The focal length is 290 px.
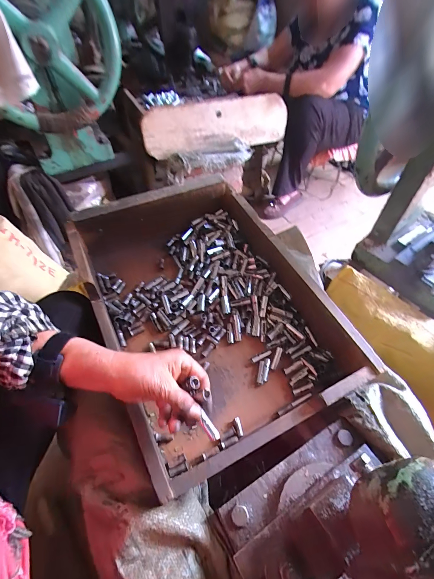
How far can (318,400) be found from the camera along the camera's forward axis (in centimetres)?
38.9

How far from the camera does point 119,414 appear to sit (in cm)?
42.7

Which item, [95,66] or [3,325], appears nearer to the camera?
[3,325]

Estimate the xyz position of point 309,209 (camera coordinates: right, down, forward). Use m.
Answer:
(0.432, -0.374, 1.351)

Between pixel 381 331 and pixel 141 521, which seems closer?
pixel 141 521

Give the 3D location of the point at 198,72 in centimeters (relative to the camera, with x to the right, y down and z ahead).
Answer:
(-7.7, -89.5, 119.9)

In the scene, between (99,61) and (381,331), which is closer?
(381,331)

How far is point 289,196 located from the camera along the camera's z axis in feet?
4.369

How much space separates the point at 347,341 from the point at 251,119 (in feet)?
2.762

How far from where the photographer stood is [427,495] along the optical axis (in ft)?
0.540

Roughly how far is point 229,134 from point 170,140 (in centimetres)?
20.7

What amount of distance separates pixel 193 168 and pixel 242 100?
0.260m

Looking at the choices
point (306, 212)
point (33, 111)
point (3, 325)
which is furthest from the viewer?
point (306, 212)

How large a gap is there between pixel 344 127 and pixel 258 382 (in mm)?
1212

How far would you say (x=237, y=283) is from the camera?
0.536 meters

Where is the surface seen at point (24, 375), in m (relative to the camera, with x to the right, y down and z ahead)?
(-0.210, 0.094, 0.318)

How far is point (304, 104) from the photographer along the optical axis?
1065 mm

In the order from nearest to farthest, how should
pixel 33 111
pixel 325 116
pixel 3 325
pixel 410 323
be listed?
pixel 3 325 < pixel 410 323 < pixel 33 111 < pixel 325 116

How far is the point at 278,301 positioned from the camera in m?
0.512

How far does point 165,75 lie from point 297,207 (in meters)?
0.793

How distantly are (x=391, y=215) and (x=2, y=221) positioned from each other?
35.20 inches

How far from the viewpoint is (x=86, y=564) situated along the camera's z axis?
0.746 meters

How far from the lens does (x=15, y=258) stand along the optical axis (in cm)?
67.7
